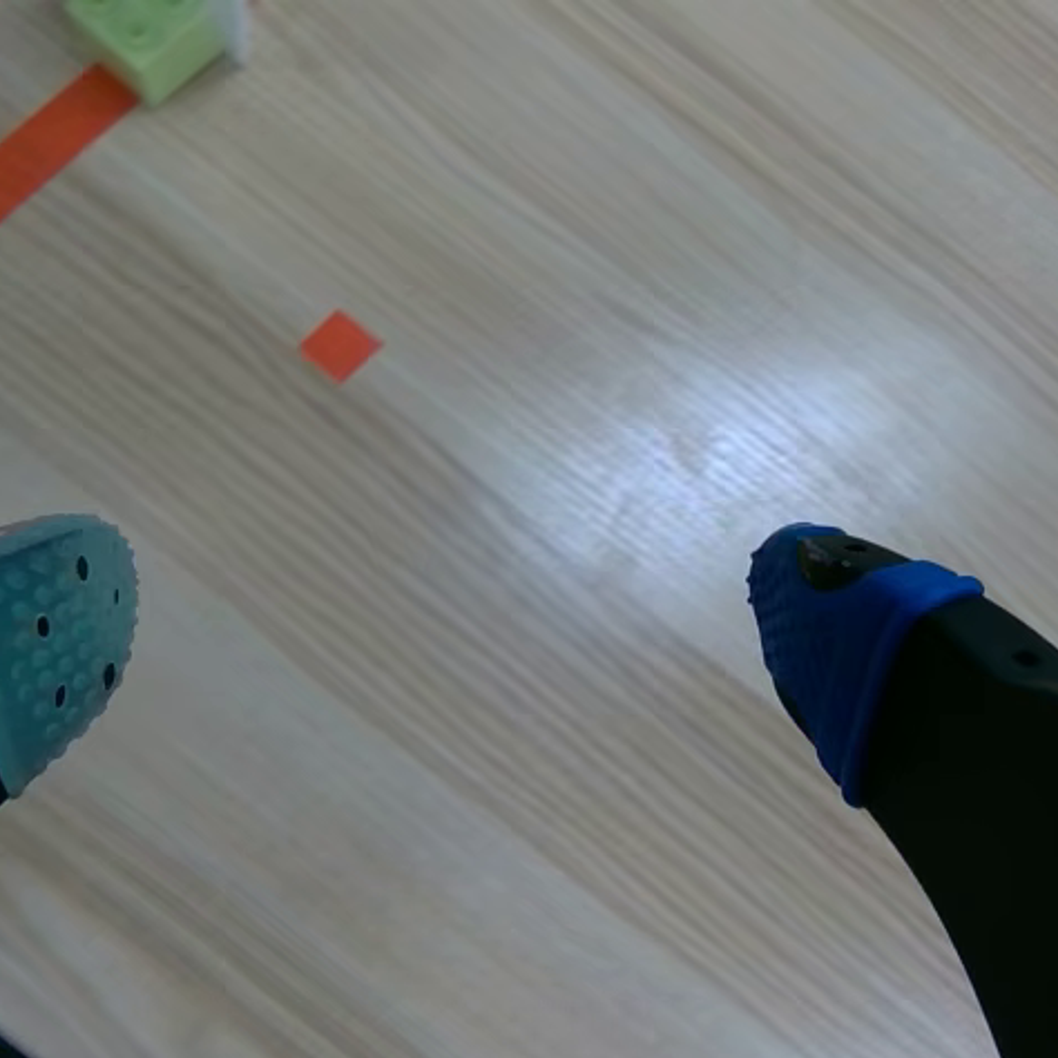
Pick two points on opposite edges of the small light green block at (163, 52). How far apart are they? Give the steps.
Real size ≈ 4.1 cm
Edge pixels: (94, 52), (222, 52)
Size in pixels = 222 - 94 = 128 px
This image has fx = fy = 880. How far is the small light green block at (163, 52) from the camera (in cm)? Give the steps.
Depth = focal length × real size / size in pixels = 880 × 4.1 / 128 = 28.2 cm
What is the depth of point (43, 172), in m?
0.283
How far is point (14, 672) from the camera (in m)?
0.096
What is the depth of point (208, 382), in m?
0.279
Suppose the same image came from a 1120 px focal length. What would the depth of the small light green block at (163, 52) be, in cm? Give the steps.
Depth = focal length × real size / size in pixels = 1120 × 4.1 / 128 = 35.9 cm
